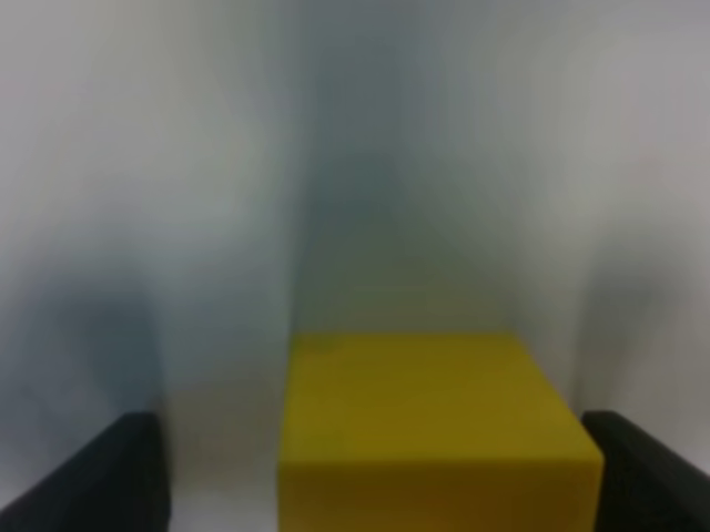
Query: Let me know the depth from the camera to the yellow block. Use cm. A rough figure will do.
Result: Roughly 10 cm
